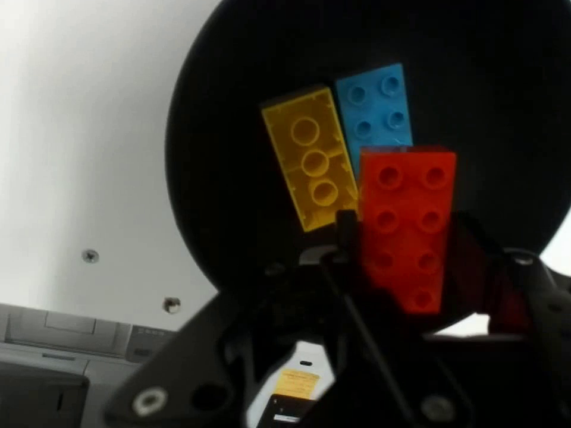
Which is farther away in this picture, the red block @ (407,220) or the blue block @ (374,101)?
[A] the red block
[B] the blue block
B
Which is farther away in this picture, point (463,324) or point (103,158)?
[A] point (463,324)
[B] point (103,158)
A
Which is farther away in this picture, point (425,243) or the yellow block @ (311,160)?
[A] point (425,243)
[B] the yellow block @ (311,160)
B
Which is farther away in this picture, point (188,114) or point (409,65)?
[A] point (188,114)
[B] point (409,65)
B
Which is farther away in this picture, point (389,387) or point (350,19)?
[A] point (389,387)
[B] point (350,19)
B
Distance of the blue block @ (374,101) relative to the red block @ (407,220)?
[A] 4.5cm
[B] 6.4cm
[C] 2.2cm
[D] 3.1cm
B
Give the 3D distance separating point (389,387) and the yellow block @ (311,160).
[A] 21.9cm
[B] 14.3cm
B
